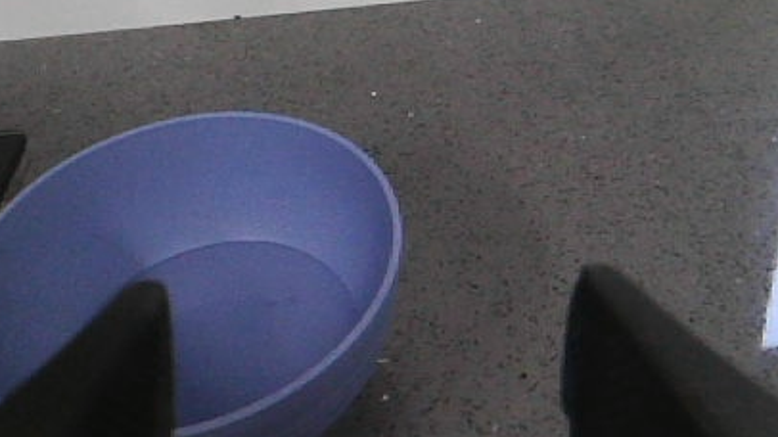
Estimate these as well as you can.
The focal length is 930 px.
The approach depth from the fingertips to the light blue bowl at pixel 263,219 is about 10 in.
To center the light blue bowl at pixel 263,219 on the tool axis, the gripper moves 2 in left and 5 in down.
